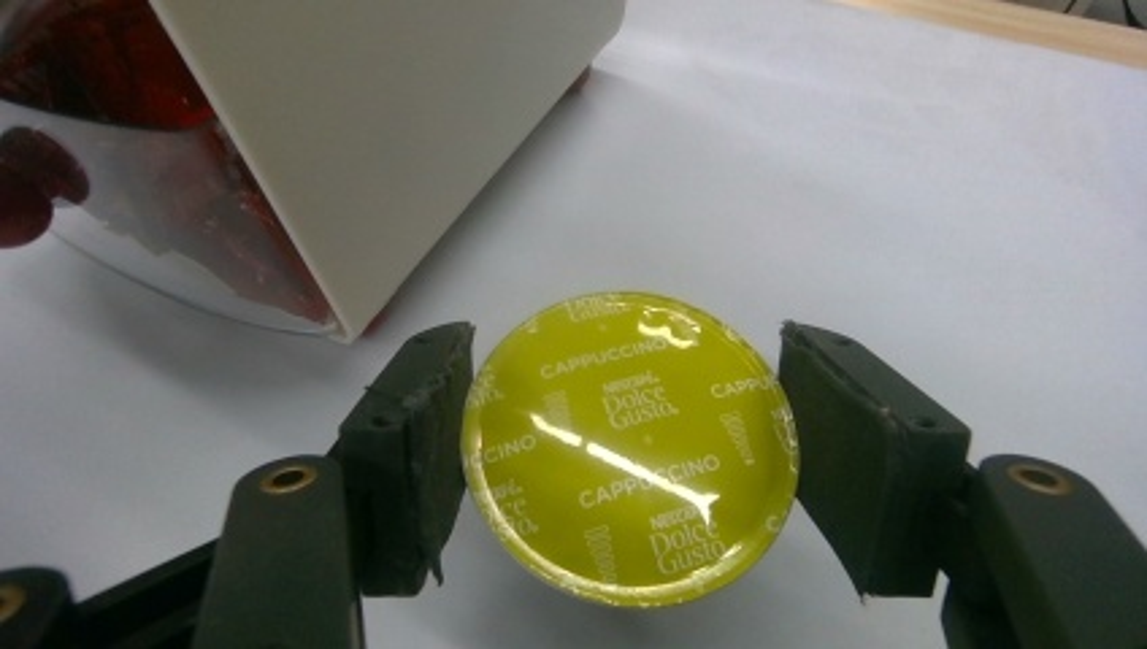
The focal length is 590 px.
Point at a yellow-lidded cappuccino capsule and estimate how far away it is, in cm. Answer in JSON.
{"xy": [631, 461], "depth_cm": 8.5}
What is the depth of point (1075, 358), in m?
0.16
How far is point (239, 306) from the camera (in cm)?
14.6
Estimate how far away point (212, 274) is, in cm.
13.6
